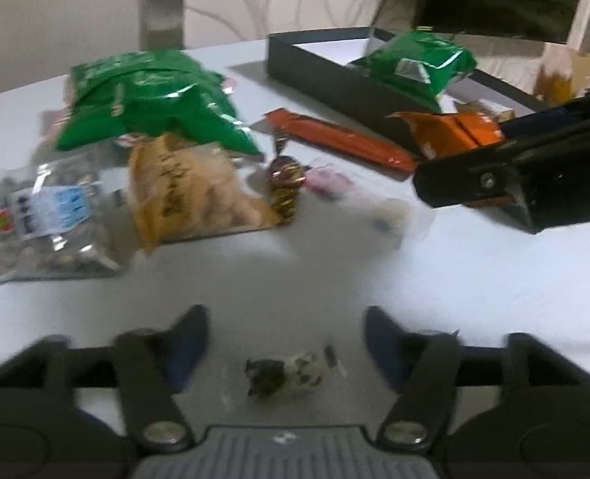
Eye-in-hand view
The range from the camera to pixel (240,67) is 0.395 m.
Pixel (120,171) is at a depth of 0.239 m.
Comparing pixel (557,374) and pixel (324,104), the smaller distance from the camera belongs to pixel (557,374).
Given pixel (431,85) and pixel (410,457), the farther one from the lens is pixel (431,85).
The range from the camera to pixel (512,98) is 0.360 m.
